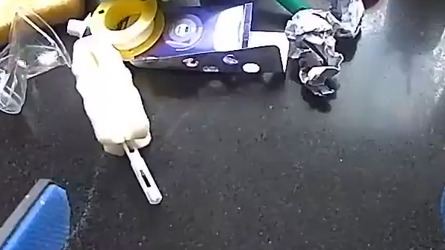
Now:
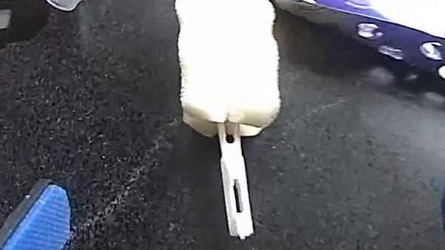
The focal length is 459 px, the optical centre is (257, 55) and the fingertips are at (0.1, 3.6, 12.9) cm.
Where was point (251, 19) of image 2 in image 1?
[118, 82]
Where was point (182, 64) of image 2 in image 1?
[91, 120]
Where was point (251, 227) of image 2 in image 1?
[160, 195]
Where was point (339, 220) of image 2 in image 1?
[212, 177]
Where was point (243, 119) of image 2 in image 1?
[133, 135]
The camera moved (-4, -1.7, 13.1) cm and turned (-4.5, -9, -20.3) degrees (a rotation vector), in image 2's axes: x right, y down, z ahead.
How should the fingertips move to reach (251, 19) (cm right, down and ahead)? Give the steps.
In image 1: (118, 82)
Lens distortion: too large to triangulate
Depth ≈ 17.9 cm
Right of the camera = (x − centre x) × depth / focal length = (251 − 257) × 17.9 / 459 = -0.2 cm
Down from the camera = (y − centre y) × depth / focal length = (19 − 55) × 17.9 / 459 = -1.4 cm
From the fingertips = (right, down, depth) − fingertips = (-0.2, -1.4, 17.9) − (0.1, 3.6, 12.9) = (-0.3, -5.0, 5.0) cm
Between the fingers? no
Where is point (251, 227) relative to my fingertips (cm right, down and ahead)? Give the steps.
In image 1: (160, 195)
Lens distortion: small
Corrected for the turn = (160, 195) rotated by (4.5, 9, 20.3) degrees = (199, 126)
Parallax in y = 126 − 227 = -101 px
Pixels from centre = 126 − 55 = 71 px
Depth = (focal length × move down − pixels from centre × move ahead) / parallax = (459 × (-1.7) − 71 × 13.1) / (-101) = (-780.3 − 930.1) / (-101) = -1710.4 / (-101) = 16.9 cm
Right of the camera ≈ -0.3 cm
Down from the camera ≈ 6.7 cm
From the fingertips = (right, down, depth) − fingertips = (-0.3, 6.7, 16.9) − (0.1, 3.6, 12.9) = (-0.4, 3.1, 4.0) cm
Between the fingers? no
